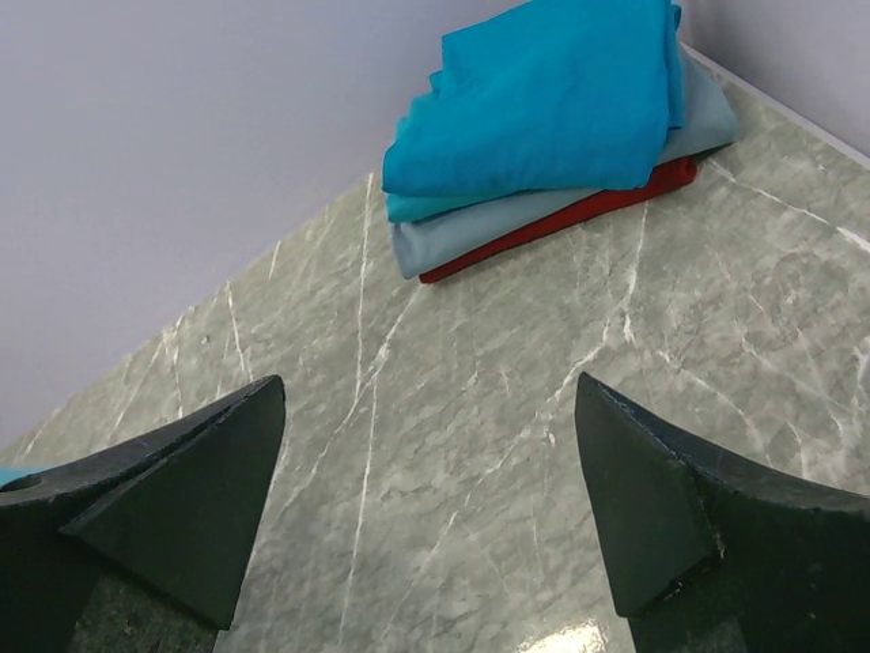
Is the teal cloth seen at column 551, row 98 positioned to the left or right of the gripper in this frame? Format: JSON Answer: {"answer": "right"}
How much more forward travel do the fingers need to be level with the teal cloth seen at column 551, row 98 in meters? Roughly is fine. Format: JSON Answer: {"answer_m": 0.28}
